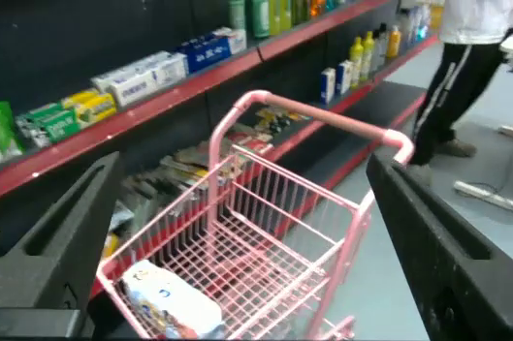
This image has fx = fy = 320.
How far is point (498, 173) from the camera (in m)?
1.591
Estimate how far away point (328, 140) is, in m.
1.770
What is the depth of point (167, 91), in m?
0.802
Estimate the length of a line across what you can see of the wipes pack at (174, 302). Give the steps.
Physical size ≈ 10.9 cm
Endpoints: (157, 328), (188, 284)
Apparent size = sqrt((188 - 157)^2 + (328 - 284)^2) = 54 px
